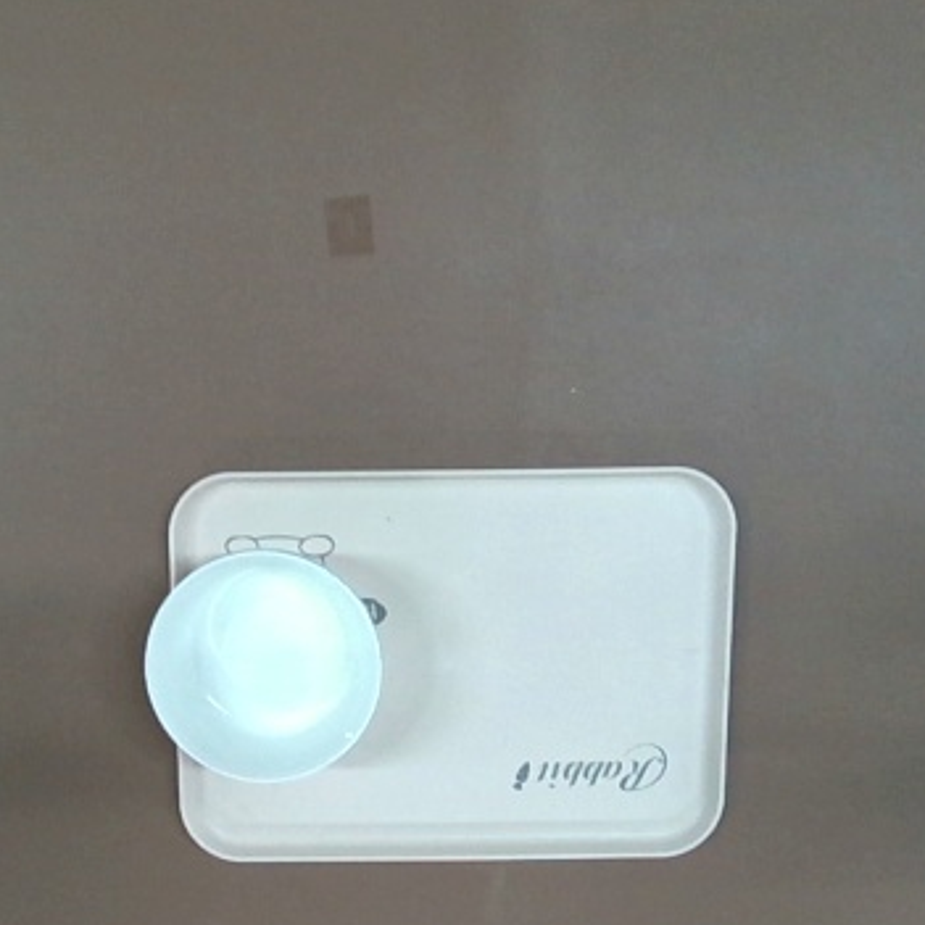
Q: narrower than 30 centimetres, the white bowl at (259,641)? Reply YES or NO.
A: YES.
Q: Estimate how far from the lens the white bowl at (259,641) is. Measure in cm. Use a full sentence.
A: From the lens, the white bowl at (259,641) is about 55.6 centimetres away.
